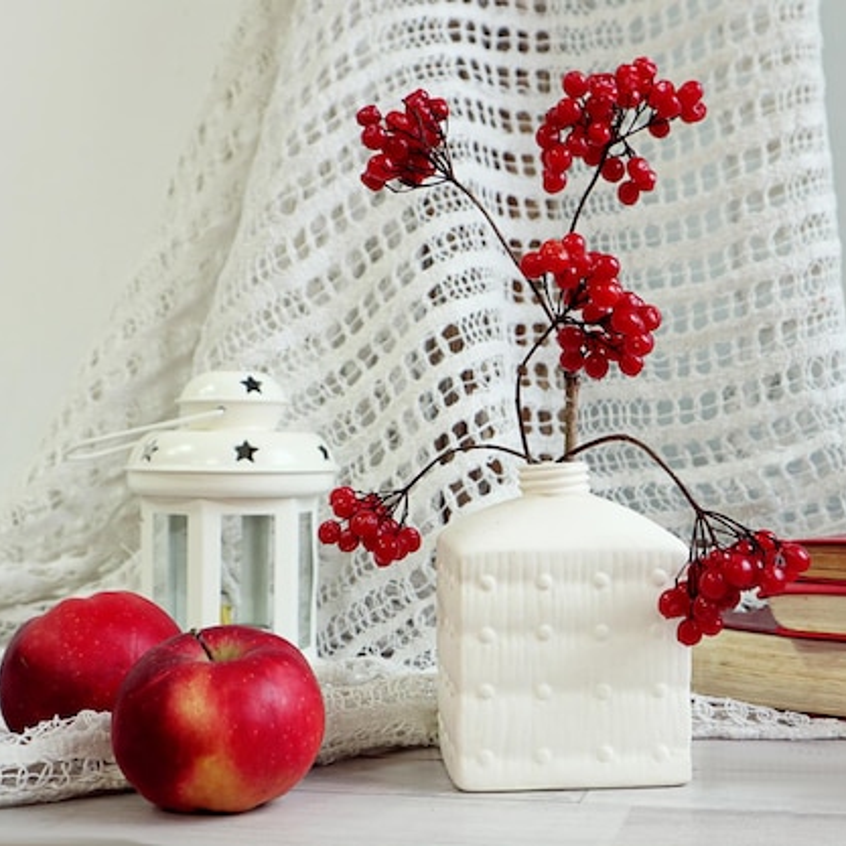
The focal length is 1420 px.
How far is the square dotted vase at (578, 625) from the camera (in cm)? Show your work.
Opposite edges: (564, 462), (564, 790)
Physical size ≈ 17.3 cm
Size in the image = 790 − 462 = 328 px
Depth = focal length × physical size ÷ size in the image = 1420 × 17.3 ÷ 328 = 74.9 cm
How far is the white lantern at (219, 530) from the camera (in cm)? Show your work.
Opposite edges: (231, 370), (231, 622)
Physical size ≈ 17.4 cm
Size in the image = 622 − 370 = 252 px
Depth = focal length × physical size ÷ size in the image = 1420 × 17.4 ÷ 252 = 98.0 cm
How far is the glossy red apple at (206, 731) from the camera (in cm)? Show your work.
Opposite edges: (111, 720), (326, 720)
Physical size ≈ 10.2 cm
Size in the image = 326 − 111 = 215 px
Depth = focal length × physical size ÷ size in the image = 1420 × 10.2 ÷ 215 = 67.4 cm
